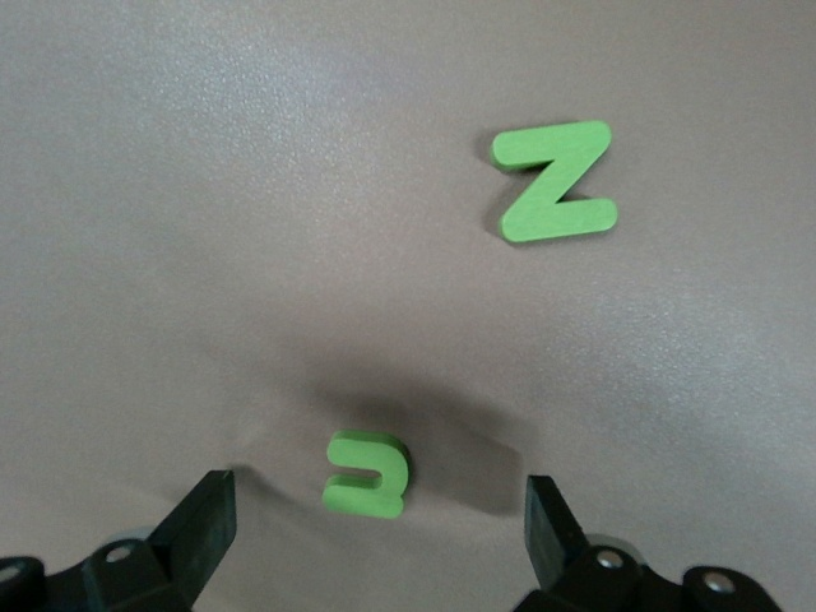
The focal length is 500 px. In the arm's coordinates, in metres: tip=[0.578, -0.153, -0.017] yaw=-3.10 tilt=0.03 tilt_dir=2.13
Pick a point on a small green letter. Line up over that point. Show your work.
Small green letter: at (393, 473)
Spot straight below the gripper: (381, 498)
Gap right in the picture ≈ 0.005 m
Gap up in the picture ≈ 0.016 m
Picture right, in the arm's axes = (cos(yaw), sin(yaw)) = (cos(-3.10), sin(-3.10)) = (-0.999, -0.042)
Picture up, in the arm's axes = (-sin(yaw), cos(yaw)) = (0.042, -0.999)
Move = gap right × picture right + gap up × picture up = 0.005 × (-0.999, -0.042) + 0.016 × (0.042, -0.999) = (-0.004, -0.016) m
New position = tip + move = (0.578, -0.153) + (-0.004, -0.016) = (0.574, -0.169) m
Length of the move = √((-0.004)² + (-0.016)²) = 0.016 m
Lined up already (within 0.02 m)? 0.016 < 0.02, so yes
